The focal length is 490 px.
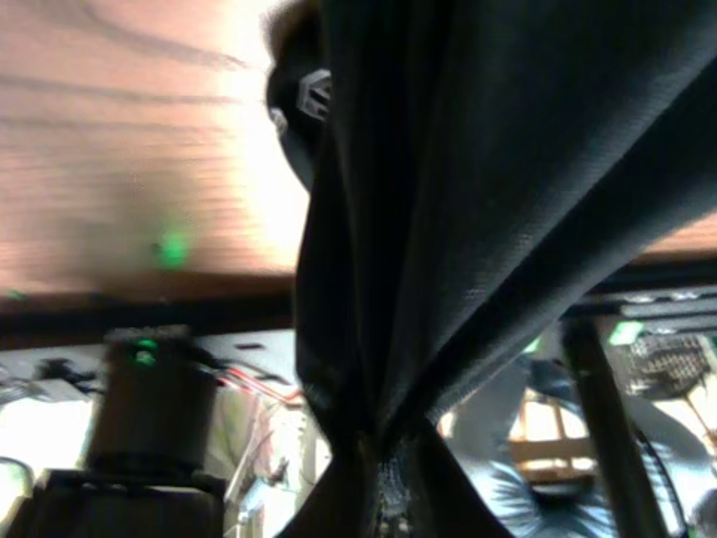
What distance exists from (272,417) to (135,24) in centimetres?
21.1

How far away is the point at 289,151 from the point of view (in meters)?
0.19

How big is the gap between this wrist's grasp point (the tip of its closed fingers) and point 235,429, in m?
0.23

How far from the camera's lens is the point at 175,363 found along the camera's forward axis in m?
0.27

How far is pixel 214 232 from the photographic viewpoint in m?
0.24

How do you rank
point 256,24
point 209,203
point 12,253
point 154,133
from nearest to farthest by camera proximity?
point 256,24, point 154,133, point 209,203, point 12,253

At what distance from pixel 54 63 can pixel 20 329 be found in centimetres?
17.9

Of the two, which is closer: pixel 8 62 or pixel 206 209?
pixel 8 62

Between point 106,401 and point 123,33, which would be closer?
point 123,33

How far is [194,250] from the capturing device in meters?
0.26

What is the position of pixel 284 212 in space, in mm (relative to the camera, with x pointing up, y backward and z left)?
(27, -235, 35)

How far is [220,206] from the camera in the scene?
23.1 centimetres

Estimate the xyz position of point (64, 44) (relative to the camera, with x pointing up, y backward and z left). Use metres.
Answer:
(0.076, -0.170, 0.099)

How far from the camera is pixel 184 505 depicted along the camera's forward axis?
0.851 feet

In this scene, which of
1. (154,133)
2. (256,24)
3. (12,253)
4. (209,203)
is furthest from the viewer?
(12,253)

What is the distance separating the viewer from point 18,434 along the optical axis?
277 mm

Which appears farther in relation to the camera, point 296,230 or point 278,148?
point 296,230

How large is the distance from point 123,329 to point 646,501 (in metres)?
0.28

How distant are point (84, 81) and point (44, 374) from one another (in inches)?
7.68

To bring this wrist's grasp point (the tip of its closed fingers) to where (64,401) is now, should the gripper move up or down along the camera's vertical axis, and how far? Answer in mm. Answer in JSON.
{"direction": "down", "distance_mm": 51}

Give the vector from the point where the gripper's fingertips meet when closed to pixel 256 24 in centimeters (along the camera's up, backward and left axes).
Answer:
(11.5, -6.9, 4.0)

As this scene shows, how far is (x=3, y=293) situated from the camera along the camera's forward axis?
0.28m

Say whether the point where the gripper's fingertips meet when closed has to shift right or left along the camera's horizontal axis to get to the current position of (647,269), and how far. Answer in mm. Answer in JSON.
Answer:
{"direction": "right", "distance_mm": 159}

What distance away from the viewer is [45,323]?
290mm

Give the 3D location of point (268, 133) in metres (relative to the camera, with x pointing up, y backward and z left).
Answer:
(0.055, -0.199, 0.036)

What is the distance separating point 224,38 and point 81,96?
61 mm

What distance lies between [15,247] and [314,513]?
25.6cm
